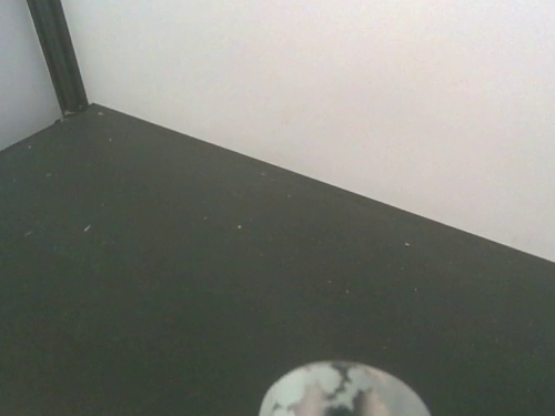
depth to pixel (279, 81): 54.8 cm
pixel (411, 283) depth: 44.4 cm
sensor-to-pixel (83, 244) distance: 48.6 cm
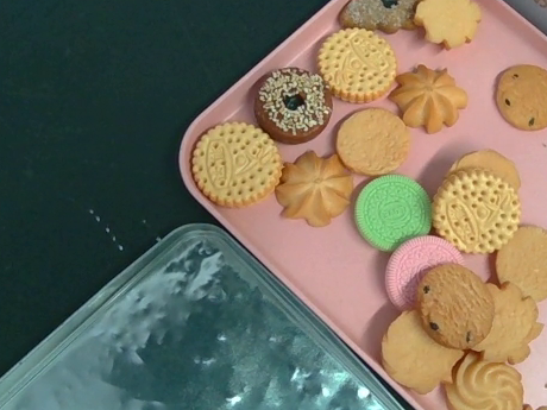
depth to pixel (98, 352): 28.1 cm
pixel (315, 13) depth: 30.7 cm
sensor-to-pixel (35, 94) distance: 32.1 cm
